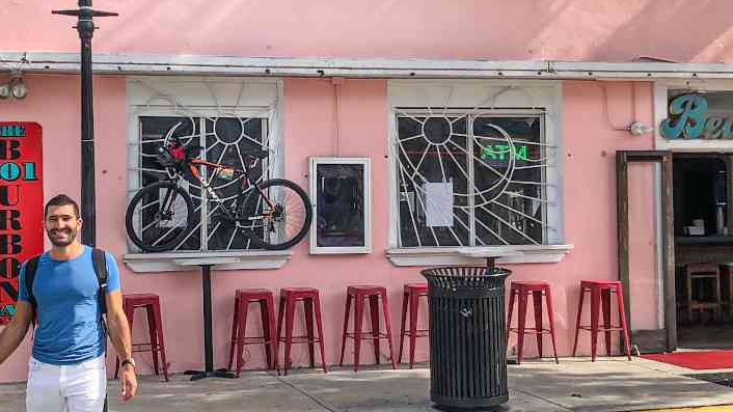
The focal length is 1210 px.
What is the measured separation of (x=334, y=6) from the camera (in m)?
12.1

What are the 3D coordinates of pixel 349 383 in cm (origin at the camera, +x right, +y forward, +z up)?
(-16, 1103, -162)

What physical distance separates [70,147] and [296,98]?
2285 mm

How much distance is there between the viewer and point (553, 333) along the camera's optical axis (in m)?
12.5

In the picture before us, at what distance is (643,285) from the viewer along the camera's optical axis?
43.0 ft

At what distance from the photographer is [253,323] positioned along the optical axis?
38.8ft

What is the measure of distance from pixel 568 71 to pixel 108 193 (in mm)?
4795

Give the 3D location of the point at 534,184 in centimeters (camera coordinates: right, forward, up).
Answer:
(175, 1285, 23)

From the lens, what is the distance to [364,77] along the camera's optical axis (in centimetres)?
1207

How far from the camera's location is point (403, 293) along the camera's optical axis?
12.3 meters

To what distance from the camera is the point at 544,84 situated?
505 inches

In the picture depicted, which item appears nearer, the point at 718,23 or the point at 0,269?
the point at 0,269

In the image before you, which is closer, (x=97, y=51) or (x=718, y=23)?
(x=97, y=51)

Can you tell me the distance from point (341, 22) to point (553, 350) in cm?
396

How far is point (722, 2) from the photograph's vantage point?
528 inches

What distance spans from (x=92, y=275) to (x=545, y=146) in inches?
306

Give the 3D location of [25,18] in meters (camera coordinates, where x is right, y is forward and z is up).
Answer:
(-3.19, 11.12, 1.76)

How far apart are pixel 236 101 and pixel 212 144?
0.49 meters

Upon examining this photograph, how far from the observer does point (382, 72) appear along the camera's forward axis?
11954mm

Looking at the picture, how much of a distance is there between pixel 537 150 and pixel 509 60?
1018 mm
